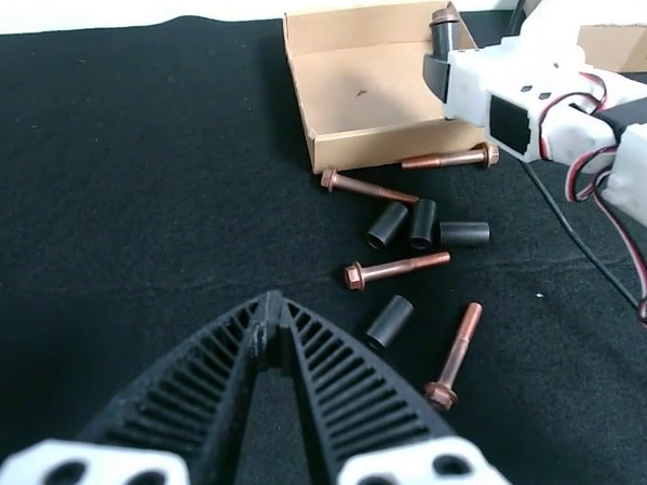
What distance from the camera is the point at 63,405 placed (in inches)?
11.17

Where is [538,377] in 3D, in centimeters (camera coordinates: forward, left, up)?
(30.2, -13.0, -8.2)

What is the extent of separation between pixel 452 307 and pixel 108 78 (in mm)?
339

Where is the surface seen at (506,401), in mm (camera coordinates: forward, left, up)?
(295, -108, -94)

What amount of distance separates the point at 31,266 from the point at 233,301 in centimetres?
14.0

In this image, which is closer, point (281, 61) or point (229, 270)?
point (229, 270)

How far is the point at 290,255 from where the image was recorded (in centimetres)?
33.9

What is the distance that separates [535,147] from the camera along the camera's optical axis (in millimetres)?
255

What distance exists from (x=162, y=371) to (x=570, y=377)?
28.1cm

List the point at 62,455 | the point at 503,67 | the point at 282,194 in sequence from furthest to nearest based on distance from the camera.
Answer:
the point at 282,194
the point at 503,67
the point at 62,455

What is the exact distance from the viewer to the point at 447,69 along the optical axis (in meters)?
0.310

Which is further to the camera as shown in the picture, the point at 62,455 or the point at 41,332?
the point at 41,332

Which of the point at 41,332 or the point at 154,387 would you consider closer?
the point at 154,387

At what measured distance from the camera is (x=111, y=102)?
0.405 metres

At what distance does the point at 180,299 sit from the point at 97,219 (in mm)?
91

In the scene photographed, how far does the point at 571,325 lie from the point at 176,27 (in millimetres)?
410

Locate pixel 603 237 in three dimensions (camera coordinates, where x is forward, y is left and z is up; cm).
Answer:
(35.5, -19.8, 0.4)

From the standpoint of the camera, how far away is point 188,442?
0.084 metres

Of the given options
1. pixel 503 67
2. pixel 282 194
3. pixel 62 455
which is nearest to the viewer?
pixel 62 455

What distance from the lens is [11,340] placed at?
0.302 meters

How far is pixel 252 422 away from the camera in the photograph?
0.929ft

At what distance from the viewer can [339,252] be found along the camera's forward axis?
342 millimetres

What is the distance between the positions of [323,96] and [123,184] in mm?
177
